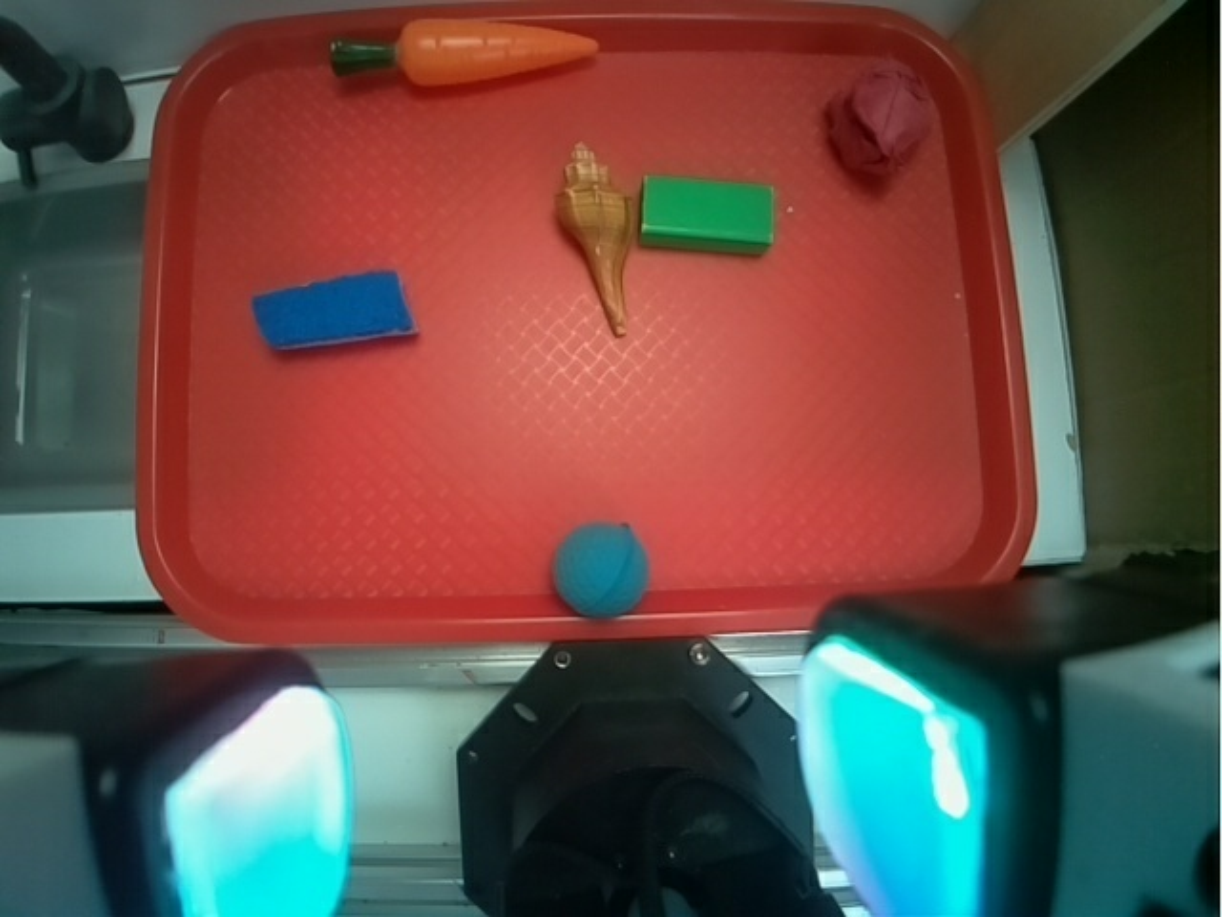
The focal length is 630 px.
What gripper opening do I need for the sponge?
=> 29 mm.
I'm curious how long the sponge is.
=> 68 mm.
